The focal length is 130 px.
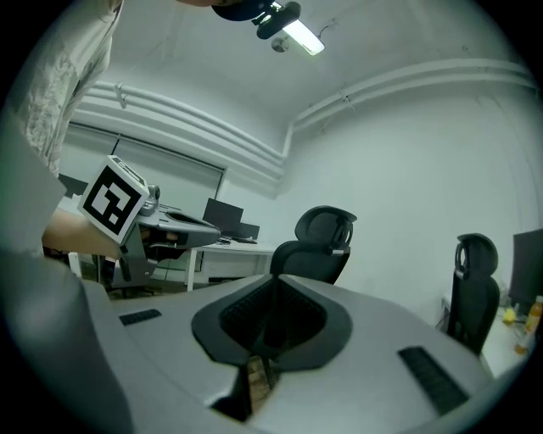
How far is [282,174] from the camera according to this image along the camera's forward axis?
2.363 meters

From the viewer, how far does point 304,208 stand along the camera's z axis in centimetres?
190.0

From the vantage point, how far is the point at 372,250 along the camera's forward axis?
1.026 meters

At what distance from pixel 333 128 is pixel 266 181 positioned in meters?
1.476

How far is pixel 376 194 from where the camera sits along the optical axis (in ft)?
3.682

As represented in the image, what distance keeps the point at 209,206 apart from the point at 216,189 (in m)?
0.708

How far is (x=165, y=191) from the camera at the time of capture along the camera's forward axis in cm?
147.1

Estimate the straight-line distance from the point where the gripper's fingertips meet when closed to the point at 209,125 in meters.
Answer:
1.728

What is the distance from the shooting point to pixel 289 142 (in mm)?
2119

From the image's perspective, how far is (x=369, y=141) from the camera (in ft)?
4.112

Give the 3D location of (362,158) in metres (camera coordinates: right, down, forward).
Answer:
(1.099, -0.705, 1.307)

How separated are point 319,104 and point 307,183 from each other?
1.308 meters

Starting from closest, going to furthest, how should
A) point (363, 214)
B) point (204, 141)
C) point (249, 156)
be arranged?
1. point (363, 214)
2. point (204, 141)
3. point (249, 156)

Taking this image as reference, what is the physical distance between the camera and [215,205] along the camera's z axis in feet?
4.624

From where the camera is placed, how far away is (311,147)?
2.046 m

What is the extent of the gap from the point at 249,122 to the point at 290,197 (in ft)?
4.852

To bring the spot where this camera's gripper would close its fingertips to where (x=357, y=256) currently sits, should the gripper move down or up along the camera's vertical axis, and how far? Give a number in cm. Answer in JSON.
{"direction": "down", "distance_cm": 36.3}

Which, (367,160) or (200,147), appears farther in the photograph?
(200,147)

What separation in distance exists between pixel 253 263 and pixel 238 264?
280 mm

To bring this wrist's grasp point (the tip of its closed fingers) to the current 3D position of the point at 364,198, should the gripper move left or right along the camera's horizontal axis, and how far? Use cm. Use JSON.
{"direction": "right", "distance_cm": 100.5}

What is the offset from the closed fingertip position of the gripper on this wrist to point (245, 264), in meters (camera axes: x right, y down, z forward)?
(-0.473, 0.797, 2.024)

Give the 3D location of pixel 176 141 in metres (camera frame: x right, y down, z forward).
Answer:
(-1.298, -0.997, 1.329)

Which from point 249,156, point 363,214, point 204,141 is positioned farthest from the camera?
point 249,156

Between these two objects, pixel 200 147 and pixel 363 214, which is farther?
pixel 200 147

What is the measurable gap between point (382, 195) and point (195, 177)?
7.900 ft

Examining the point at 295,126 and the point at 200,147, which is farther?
the point at 295,126

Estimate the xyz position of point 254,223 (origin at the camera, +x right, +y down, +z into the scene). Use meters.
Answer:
(-0.318, 0.139, 2.222)
